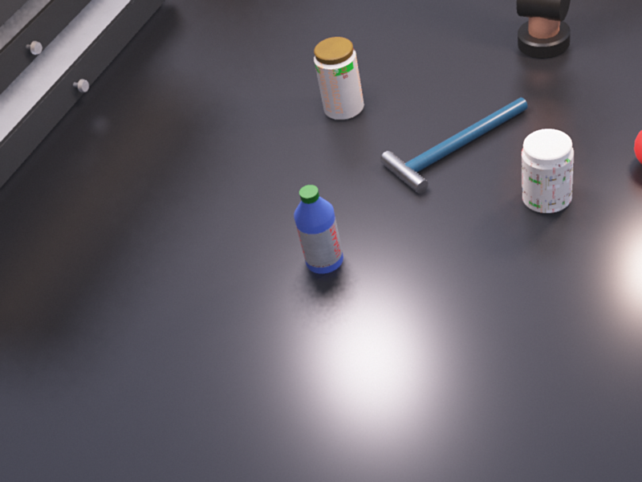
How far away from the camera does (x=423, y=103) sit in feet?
6.048

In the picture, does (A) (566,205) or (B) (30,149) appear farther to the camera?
(B) (30,149)

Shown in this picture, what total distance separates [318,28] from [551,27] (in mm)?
524

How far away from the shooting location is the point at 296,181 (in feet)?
5.709

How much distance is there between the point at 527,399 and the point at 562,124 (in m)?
0.616

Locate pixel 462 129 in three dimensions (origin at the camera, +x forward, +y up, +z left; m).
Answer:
(1.768, 0.211, -0.268)

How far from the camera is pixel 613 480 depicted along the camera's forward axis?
4.009 ft

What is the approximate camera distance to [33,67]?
7.017ft

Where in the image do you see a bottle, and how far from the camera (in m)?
[318, 231], 1.496 m

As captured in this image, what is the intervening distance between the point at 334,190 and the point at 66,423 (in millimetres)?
621

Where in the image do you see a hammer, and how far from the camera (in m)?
(448, 146), 1.707 m

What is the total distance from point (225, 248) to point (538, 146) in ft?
1.852

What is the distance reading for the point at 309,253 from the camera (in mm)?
1539

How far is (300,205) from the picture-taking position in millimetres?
1494

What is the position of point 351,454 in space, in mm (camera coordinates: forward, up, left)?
(1313, -300, -43)

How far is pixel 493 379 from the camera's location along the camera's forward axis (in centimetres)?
136.3

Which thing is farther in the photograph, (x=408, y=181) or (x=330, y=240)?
(x=408, y=181)

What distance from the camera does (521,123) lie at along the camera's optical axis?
5.751 feet

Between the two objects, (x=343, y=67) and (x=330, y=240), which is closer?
(x=330, y=240)
